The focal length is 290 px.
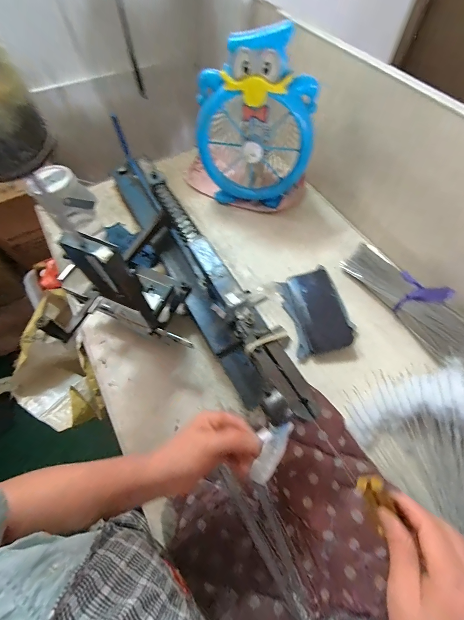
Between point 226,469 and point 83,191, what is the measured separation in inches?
21.11

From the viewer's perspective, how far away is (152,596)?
9.29 inches

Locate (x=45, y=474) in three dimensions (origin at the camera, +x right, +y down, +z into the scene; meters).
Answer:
(-0.208, 0.183, 0.321)

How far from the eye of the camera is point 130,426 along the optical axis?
18.68 inches

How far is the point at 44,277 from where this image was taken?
0.939 m

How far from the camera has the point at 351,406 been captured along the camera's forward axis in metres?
0.449

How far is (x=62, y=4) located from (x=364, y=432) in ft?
3.786

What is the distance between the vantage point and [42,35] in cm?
73.4

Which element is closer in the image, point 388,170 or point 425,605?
point 425,605

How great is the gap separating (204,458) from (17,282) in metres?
1.125

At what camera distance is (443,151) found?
441 mm

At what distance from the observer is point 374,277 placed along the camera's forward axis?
1.814ft

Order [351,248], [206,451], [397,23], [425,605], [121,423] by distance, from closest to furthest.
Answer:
1. [425,605]
2. [206,451]
3. [121,423]
4. [351,248]
5. [397,23]

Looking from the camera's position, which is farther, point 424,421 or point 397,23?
point 397,23

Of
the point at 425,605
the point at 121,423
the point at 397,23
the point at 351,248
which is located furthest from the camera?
the point at 397,23

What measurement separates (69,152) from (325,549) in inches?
47.58

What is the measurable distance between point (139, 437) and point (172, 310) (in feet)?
0.692

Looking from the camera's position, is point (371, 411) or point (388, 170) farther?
point (388, 170)

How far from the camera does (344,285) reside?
1.949 feet

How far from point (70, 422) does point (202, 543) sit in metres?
0.359

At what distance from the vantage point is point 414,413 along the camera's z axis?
42.6 centimetres

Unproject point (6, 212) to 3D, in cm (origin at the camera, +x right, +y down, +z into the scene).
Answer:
(-70.7, -30.7, 90.4)

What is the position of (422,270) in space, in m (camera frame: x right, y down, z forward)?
(0.352, -0.072, 0.533)
